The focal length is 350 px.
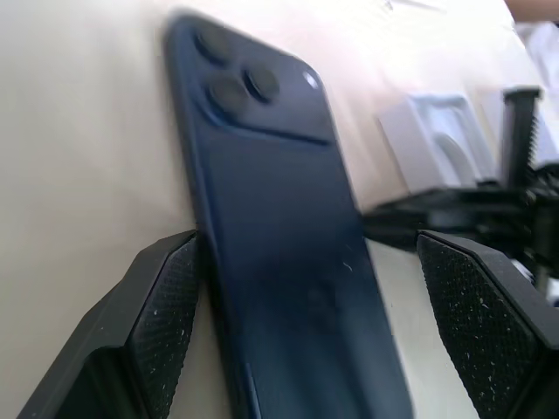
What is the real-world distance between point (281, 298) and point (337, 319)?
0.104 ft

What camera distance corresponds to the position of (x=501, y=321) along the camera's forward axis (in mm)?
64

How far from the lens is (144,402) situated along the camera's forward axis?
6.1cm

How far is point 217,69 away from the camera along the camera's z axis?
0.367ft

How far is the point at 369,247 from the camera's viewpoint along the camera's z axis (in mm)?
154

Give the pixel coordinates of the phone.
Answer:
(288,253)

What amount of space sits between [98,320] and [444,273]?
0.08 metres

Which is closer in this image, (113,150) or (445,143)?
(113,150)

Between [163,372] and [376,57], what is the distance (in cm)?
22.8

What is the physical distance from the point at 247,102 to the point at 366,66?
0.13 m

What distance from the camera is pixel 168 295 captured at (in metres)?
0.07

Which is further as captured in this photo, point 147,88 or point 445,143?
point 445,143

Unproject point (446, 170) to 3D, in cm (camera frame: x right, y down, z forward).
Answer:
(10.6, -2.6, 21.9)

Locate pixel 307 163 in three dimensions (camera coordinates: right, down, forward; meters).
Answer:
(0.010, -0.018, 0.132)

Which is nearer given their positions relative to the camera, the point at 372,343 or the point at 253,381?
the point at 253,381

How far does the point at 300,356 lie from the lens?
9.9 cm

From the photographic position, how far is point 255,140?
115mm

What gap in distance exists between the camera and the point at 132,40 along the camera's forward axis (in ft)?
0.36
